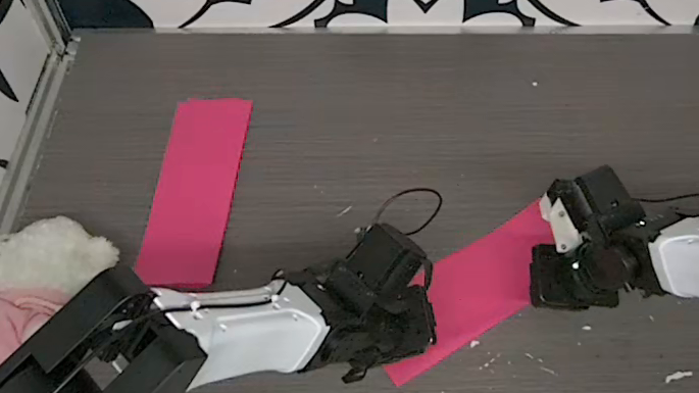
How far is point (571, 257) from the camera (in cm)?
83.8
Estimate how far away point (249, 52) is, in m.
1.230
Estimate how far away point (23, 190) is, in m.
1.069
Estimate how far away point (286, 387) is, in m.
0.875
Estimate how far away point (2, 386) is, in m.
0.477
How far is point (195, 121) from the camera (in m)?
1.108
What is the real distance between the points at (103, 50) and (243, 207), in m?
0.399
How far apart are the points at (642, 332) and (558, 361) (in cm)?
11.2
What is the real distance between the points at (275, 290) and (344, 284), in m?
0.118
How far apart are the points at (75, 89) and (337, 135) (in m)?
0.429
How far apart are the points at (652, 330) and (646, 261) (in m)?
0.290
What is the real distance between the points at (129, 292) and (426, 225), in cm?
37.4
